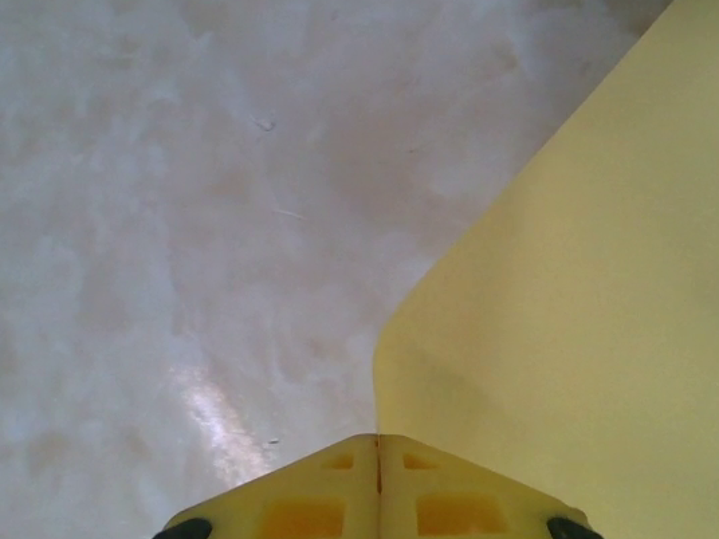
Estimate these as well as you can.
is the spot at pixel (392, 432) closer than 6 centimeters to the camera

no

checking depth order, the paper at pixel (615, 311) or the spot at pixel (278, 40) nearer the camera?

paper at pixel (615, 311)

Let me know the depth of the spot at pixel (606, 263). Answer in cm. Number only.

12.1

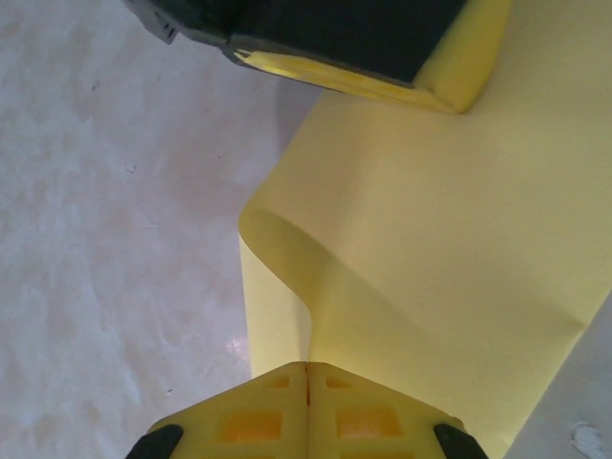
is the sheet at pixel (434, 251) closer than 20 centimeters to the camera

yes

checking depth order, the spot at pixel (251, 153) or the spot at pixel (56, 219) nearer the camera?

spot at pixel (251, 153)

Let me know the depth of the spot at pixel (76, 283). Answer in cm. Number only.

17.2

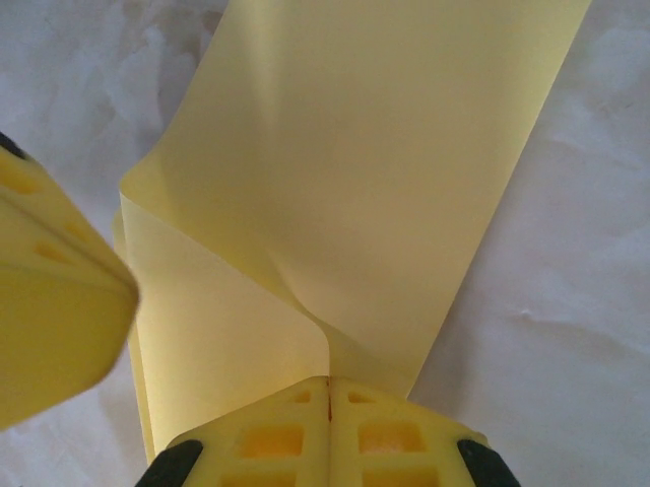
is the smooth bench at pixel (569, 303) closer than 10 centimeters to the camera

yes

checking depth order, the spot at pixel (117, 68) or the spot at pixel (330, 114) nearer the camera?

spot at pixel (330, 114)

Let me know the depth of the spot at pixel (348, 32). Answer in cm. Number only.

10.8

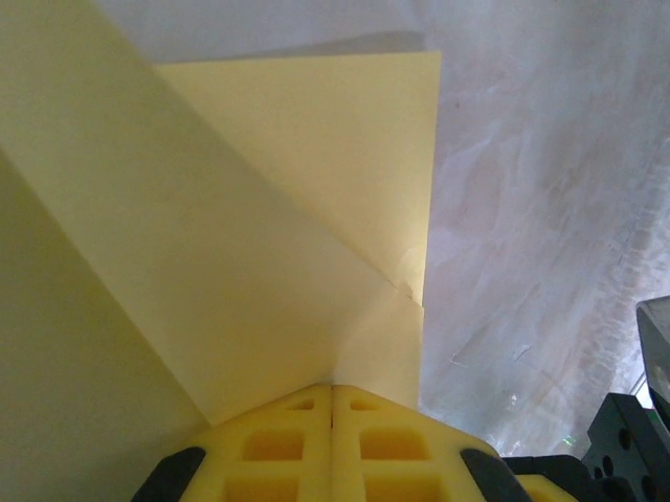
is the paper at pixel (262, 209) closer than 10 centimeters to the camera

yes

checking depth order, the spot at pixel (527, 412) or the spot at pixel (314, 139) nearer the camera?

spot at pixel (314, 139)

Let me know the depth of the spot at pixel (449, 255). Answer in cm. Number only.

11.0

